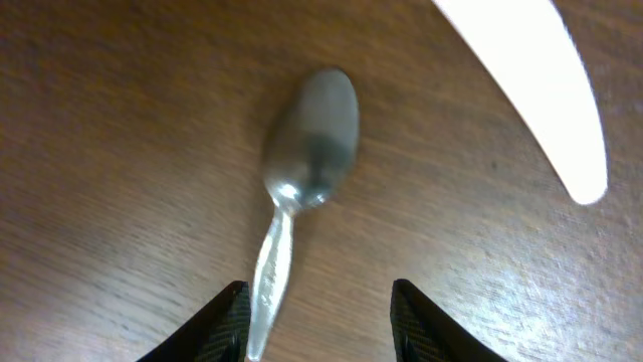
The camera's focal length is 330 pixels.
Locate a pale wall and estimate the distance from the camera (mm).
I can't see the pale wall here.
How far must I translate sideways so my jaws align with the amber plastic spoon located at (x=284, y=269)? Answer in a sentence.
No amber plastic spoon in view, so I can't say.
